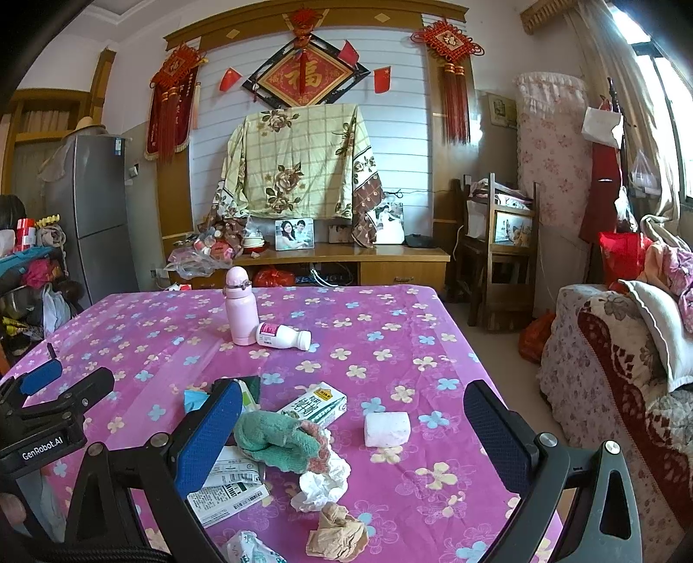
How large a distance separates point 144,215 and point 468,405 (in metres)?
2.47

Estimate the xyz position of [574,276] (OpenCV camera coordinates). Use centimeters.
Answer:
(138.2, -19.3, 120.1)

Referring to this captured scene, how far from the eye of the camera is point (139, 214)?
1.64 m

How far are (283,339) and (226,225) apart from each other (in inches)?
51.54

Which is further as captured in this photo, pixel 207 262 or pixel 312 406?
pixel 207 262

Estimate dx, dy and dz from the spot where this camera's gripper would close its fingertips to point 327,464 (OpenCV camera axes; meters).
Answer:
(-0.023, 0.120, 0.106)

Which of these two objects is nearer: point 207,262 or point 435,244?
point 207,262

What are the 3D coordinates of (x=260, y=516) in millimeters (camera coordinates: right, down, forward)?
(-96, 229, 215)

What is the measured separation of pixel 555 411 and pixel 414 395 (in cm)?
82.8

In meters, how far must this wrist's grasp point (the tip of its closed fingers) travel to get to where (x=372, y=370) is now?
0.35

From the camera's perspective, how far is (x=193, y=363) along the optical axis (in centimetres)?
48.1

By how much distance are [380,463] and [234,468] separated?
174 millimetres

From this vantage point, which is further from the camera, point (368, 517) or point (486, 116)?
point (486, 116)

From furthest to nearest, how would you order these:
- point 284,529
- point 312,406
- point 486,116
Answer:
point 486,116 > point 312,406 > point 284,529

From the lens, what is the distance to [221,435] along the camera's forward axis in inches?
3.38

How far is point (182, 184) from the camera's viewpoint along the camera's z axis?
1563 mm

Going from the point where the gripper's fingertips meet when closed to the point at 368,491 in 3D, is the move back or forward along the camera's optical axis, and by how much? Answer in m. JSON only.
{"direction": "forward", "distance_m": 0.123}

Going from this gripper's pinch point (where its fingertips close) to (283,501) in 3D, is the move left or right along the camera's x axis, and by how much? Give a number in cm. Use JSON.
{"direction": "left", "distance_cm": 7.4}

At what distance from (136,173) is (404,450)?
2570mm

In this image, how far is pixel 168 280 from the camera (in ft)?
6.08

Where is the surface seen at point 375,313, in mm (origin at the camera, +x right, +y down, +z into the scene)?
(70, 14, 693)

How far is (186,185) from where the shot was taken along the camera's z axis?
1.57 metres

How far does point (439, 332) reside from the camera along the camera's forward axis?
1.934ft

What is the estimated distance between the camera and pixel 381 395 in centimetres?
40.8

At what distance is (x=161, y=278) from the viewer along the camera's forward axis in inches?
73.04

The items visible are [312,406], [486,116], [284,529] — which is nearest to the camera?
[284,529]

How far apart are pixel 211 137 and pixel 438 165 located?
162.0cm
